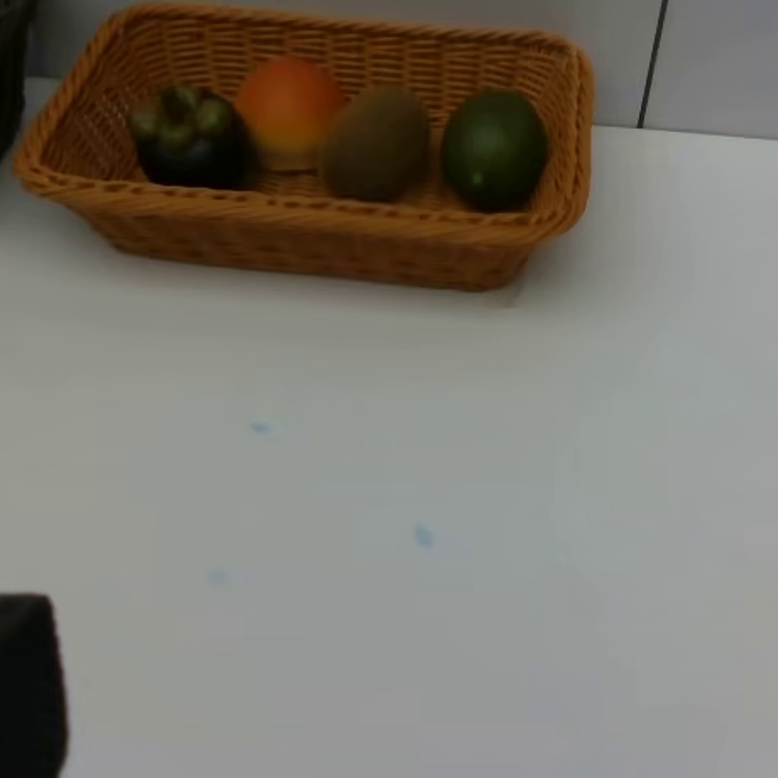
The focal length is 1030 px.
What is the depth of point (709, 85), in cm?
66.1
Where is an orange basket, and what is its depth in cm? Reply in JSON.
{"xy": [75, 156], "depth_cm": 57.4}
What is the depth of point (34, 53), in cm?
70.5
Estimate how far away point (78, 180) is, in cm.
53.1
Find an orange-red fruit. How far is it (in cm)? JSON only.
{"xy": [290, 102], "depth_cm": 60.4}
